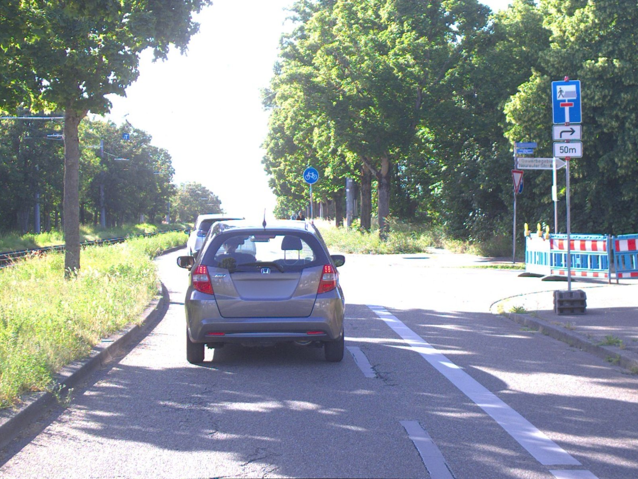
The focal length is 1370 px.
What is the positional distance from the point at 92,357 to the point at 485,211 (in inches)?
1641

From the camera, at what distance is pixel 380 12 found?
176ft

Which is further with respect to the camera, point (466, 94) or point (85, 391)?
point (466, 94)

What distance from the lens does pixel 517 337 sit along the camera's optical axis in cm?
1831

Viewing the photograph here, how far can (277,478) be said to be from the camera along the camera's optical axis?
8.21 m

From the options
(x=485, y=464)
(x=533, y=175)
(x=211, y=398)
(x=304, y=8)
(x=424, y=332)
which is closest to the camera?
(x=485, y=464)

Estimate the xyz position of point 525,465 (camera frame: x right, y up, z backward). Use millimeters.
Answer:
(1319, -1432, -8759)

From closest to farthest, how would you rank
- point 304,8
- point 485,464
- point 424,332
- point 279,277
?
point 485,464 → point 279,277 → point 424,332 → point 304,8

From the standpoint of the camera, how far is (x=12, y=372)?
35.0ft

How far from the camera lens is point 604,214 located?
1688 inches

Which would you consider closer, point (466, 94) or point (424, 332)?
point (424, 332)

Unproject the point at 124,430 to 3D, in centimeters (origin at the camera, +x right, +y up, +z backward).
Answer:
(-142, -139, -999)

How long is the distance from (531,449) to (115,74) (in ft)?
57.3

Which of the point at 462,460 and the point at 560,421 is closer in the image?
the point at 462,460

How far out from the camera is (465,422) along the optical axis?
412 inches

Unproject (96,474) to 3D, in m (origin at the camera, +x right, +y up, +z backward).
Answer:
(-1.36, -1.42, -8.30)

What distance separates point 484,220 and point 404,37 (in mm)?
7790

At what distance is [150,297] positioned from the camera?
21504 mm

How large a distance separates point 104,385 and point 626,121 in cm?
3173

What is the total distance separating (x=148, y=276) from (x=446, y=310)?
5.95m

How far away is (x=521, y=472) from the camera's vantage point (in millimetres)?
8591

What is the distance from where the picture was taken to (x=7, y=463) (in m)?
8.56

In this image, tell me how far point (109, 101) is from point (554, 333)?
1127 centimetres
